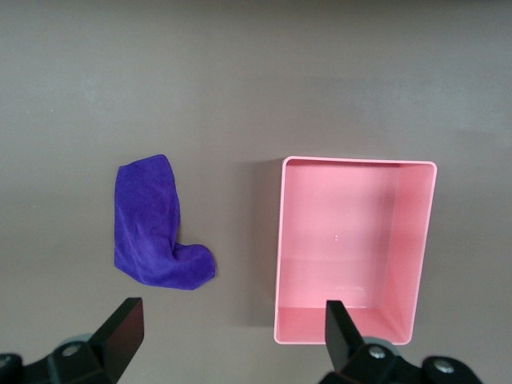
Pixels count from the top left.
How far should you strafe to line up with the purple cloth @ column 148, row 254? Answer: Roughly 18.5cm left.
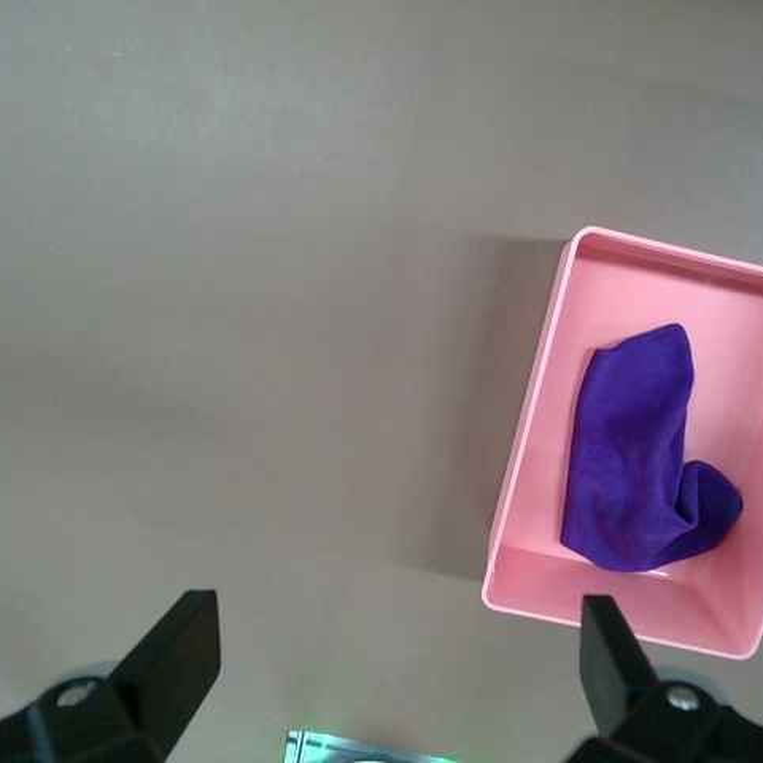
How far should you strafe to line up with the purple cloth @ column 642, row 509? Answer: Roughly 19.0cm right.
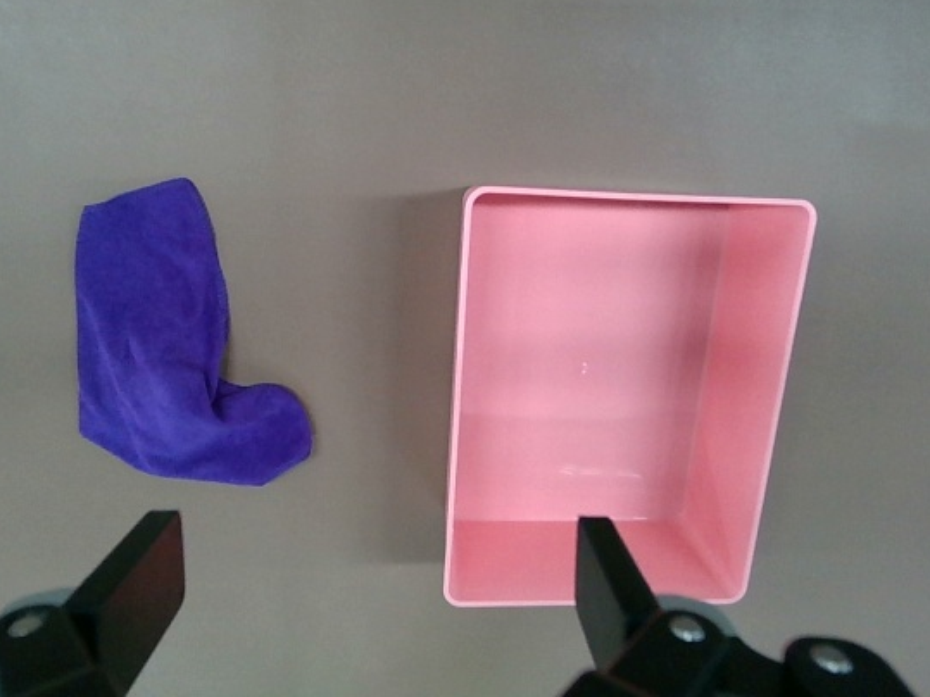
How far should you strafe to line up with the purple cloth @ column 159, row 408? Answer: Roughly 20.1cm left.
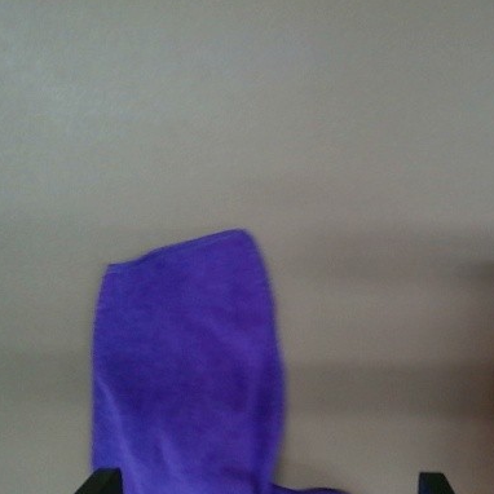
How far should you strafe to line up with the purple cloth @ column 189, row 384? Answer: Roughly 5.9cm left.
